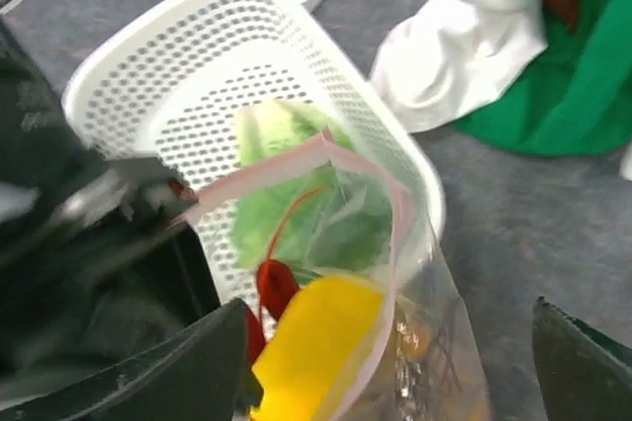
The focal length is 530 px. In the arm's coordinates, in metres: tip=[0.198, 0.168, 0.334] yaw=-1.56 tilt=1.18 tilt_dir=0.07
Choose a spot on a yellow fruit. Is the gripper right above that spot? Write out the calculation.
Yellow fruit: pixel (326, 320)
Going straight down, the gripper lands at: (446, 380)
Gap right in the picture ≈ -0.056 m
Gap up in the picture ≈ 0.023 m
Picture right, in the arm's axes = (cos(yaw), sin(yaw)) = (cos(-1.56), sin(-1.56)) = (0.011, -1.000)
Picture up, in the arm's axes = (-sin(yaw), cos(yaw)) = (1.000, 0.011)
Move = gap right * picture right + gap up * picture up = -0.056 * (0.011, -1.000) + 0.023 * (1.000, 0.011) = (0.022, 0.056) m
New position = tip + move = (0.198, 0.168) + (0.022, 0.056) = (0.220, 0.224) m
Length of the move = sqrt(0.022^2 + 0.056^2) = 0.060 m
Lined up (within 0.02 m)? 0.060 >= 0.02, so no
